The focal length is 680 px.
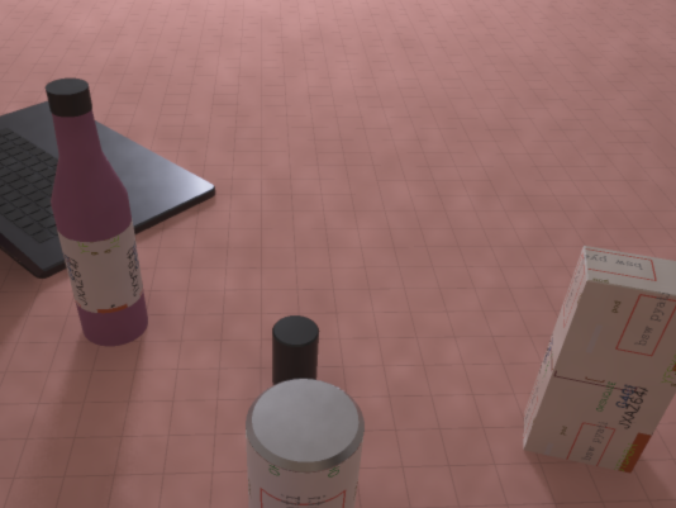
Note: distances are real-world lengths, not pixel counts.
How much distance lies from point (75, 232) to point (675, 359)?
449mm

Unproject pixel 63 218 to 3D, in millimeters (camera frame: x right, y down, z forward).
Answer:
(-215, -28, 531)

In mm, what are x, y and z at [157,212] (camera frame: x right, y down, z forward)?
(-204, -47, 767)

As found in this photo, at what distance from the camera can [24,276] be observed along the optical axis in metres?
0.680

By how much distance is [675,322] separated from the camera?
44.1 cm

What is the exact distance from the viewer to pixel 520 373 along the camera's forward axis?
61.1 cm

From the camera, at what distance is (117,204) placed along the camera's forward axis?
53.9 cm

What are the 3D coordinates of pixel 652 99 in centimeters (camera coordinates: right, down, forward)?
(50.8, -24.8, 113.6)

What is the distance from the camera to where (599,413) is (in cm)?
50.0

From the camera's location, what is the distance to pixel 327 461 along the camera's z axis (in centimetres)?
39.0

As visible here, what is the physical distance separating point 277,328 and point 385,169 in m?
0.408

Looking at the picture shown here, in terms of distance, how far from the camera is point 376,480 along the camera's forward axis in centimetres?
50.8

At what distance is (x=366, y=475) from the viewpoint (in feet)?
1.678

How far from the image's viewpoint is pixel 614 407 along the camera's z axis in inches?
19.41
